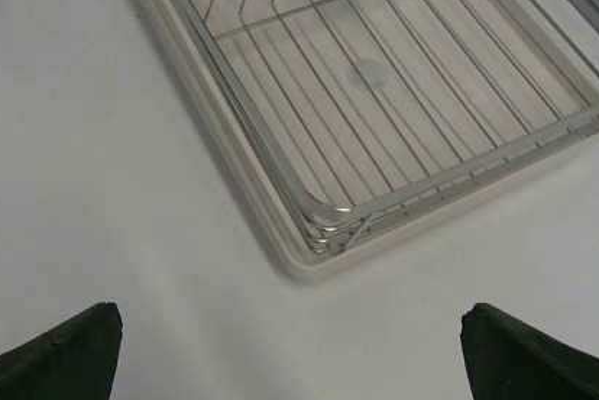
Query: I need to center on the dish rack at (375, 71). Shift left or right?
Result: Right.
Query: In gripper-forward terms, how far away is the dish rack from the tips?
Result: 342 millimetres.
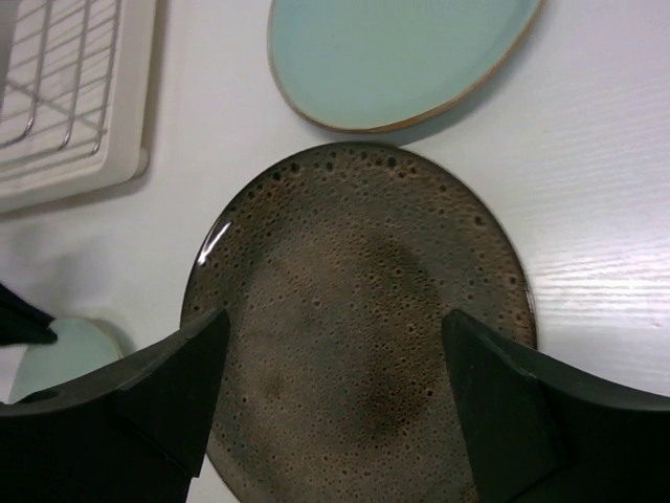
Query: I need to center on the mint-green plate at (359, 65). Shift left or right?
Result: Right.
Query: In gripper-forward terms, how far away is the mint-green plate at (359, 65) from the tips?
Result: 208 millimetres.
